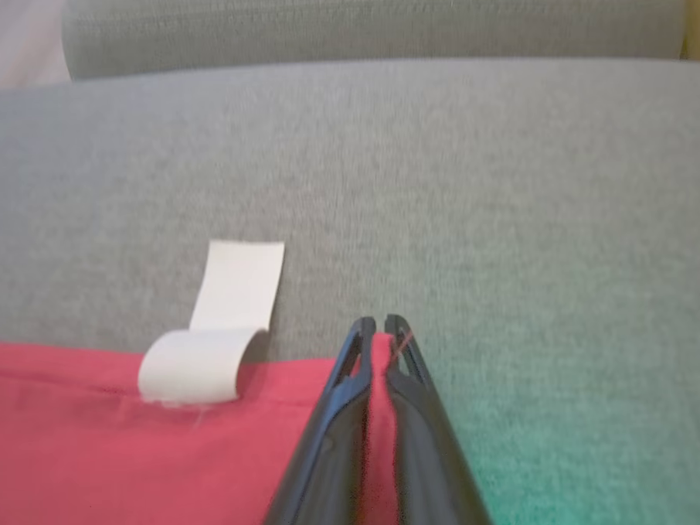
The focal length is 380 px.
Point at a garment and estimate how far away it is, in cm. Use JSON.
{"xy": [32, 457], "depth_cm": 9.6}
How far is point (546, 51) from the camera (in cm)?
28.5
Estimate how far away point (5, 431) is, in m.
0.100
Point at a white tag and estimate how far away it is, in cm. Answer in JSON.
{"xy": [190, 364], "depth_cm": 9.9}
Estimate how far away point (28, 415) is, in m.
0.103
